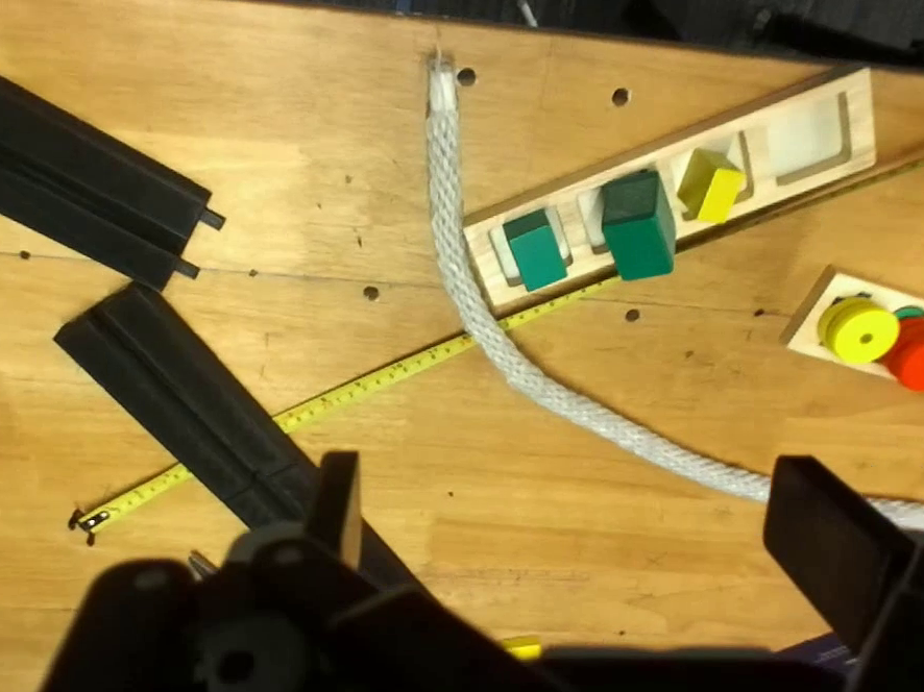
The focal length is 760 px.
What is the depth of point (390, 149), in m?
0.40
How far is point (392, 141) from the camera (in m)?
0.40
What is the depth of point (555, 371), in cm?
48.5
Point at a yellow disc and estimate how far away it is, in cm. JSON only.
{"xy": [859, 331], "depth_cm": 44.9}
